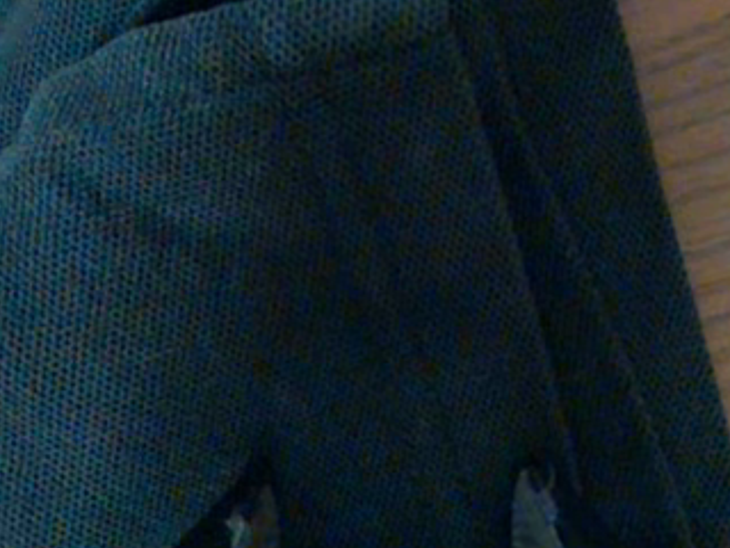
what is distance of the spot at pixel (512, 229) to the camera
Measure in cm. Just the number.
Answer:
9.0
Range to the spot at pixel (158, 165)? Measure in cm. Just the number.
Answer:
9.4
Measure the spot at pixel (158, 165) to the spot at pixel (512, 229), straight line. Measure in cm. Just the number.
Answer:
4.5
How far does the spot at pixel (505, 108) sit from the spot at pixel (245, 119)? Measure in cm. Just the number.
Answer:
3.2
